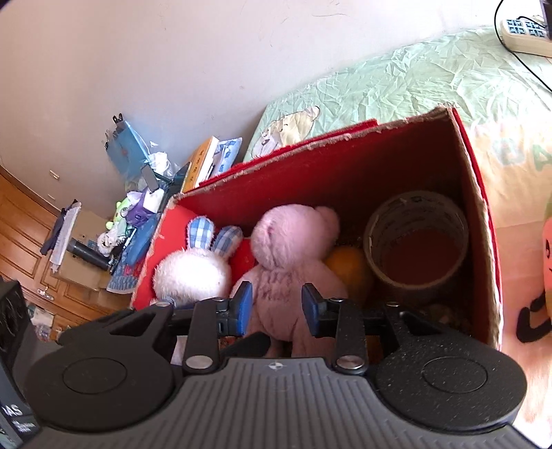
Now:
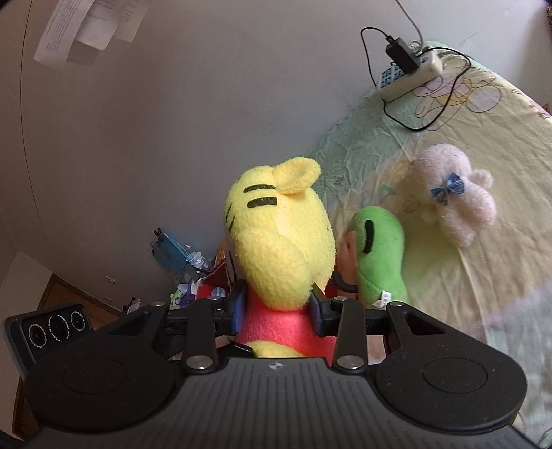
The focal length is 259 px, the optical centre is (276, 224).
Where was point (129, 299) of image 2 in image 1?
[70, 202]
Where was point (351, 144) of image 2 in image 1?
[458, 70]
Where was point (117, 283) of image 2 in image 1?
[61, 180]
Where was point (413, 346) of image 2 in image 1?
on the gripper
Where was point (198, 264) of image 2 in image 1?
[160, 169]
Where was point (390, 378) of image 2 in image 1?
on the gripper
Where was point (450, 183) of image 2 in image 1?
out of view
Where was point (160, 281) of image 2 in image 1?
[109, 183]
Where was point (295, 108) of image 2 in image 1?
[380, 0]
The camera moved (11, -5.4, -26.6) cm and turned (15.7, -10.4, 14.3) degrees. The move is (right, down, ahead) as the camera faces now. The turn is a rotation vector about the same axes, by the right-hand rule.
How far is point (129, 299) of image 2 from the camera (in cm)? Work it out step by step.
Same point in image 1: (70, 202)
Lens distortion: too large to triangulate
Depth by eye: about 198.0 cm
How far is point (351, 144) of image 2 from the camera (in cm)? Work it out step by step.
Same point in image 1: (458, 70)
Lens distortion: too large to triangulate
Depth by eye: about 55.9 cm
